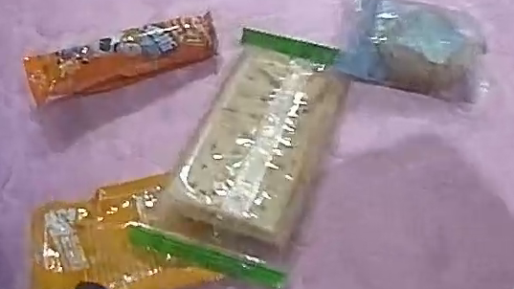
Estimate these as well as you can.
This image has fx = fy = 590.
Operator: Reading the picture upward from its lower edge, which comes last, the orange packet at [88, 240] or the orange bar?
Robot: The orange bar
Operator: Does the left half of the photo contain less or more of the orange bar than the right half?
Robot: More
Operator: In standard image coordinates, is the x value of the orange packet at [88, 240] less than half the image width?
Robot: Yes
